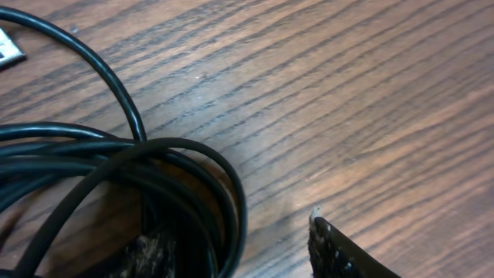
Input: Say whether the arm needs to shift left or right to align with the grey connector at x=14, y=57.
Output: To reach the grey connector at x=14, y=57, the hand has to go left.
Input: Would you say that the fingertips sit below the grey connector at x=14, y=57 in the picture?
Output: Yes.
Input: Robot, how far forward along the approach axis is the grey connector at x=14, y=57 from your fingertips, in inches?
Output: The forward offset of the grey connector at x=14, y=57 from the gripper's fingertips along the approach axis is 1.2 inches.
